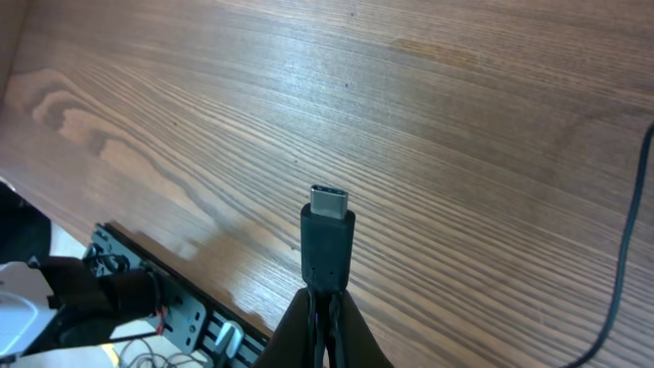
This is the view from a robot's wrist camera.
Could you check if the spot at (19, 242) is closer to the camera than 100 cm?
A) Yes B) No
B) No
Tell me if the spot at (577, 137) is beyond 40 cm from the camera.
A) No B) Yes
A) No
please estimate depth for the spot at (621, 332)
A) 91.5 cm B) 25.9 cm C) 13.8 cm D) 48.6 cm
B) 25.9 cm
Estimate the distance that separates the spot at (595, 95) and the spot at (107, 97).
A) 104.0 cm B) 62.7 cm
B) 62.7 cm
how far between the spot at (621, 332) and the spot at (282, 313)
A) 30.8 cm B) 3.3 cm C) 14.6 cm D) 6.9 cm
A) 30.8 cm
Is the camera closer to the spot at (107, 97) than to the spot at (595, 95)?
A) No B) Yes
A) No
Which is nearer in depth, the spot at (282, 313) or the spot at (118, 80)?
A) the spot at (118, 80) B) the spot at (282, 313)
B) the spot at (282, 313)
